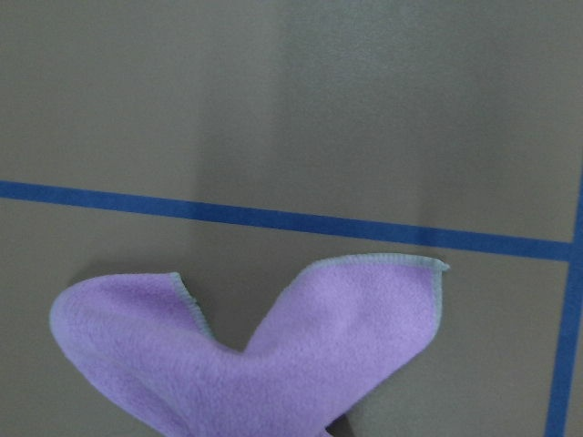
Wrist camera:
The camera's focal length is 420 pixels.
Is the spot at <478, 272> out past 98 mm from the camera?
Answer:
Yes
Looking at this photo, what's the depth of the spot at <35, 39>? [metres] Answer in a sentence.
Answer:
Looking through the camera, the spot at <35, 39> is about 0.241 m away.
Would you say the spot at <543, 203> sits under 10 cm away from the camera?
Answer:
No
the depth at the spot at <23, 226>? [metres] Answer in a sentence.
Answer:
The z-distance from the camera to the spot at <23, 226> is 0.247 m.
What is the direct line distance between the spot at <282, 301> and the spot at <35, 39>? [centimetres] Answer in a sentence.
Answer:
A string stretched from the spot at <282, 301> to the spot at <35, 39> would measure 20.6 cm.
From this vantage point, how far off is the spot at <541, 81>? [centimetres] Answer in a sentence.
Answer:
The z-distance from the camera to the spot at <541, 81> is 21.5 cm.
